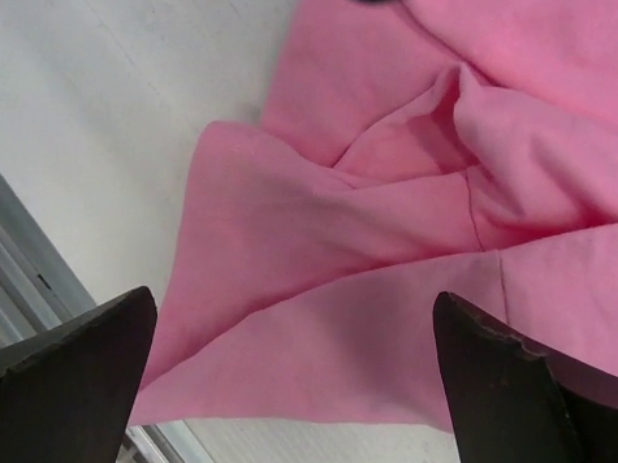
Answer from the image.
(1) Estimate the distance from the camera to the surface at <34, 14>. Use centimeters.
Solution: 22.5 centimeters
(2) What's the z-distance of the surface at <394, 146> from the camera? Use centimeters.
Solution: 19.3 centimeters
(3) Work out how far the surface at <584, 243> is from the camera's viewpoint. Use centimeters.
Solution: 15.6 centimeters
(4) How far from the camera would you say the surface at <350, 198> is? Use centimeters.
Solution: 18.6 centimeters
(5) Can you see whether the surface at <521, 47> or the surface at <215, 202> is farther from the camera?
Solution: The surface at <215, 202>
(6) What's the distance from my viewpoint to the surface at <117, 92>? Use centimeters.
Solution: 22.2 centimeters
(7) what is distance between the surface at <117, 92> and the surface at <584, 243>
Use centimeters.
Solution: 19.2 centimeters
